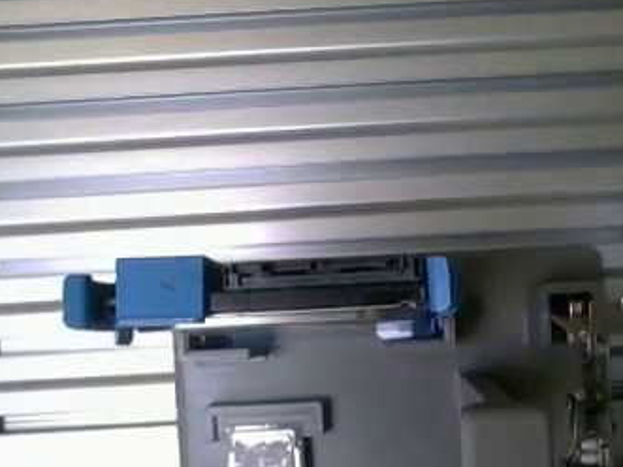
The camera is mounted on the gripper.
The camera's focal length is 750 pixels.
Checking: how far is the blue caddy @ x=266, y=290 from my camera right now?
Options: 0.23 m | 0.11 m
Answer:
0.23 m
how about the spot at x=83, y=324, is it farther than 0.5 m from the camera
Options: No | Yes
Answer:
No
Less than 0.8 m from the camera: is that where the spot at x=516, y=174 is?
Options: No | Yes
Answer:
Yes
How far does the square chip @ x=264, y=460 lie from the point of view of this shot?
Options: 0.36 m | 0.22 m
Answer:
0.36 m
Which is farther away in this picture, the thin board @ x=590, y=432 or the spot at x=285, y=294?
Options: the spot at x=285, y=294 | the thin board @ x=590, y=432
Answer:
the thin board @ x=590, y=432
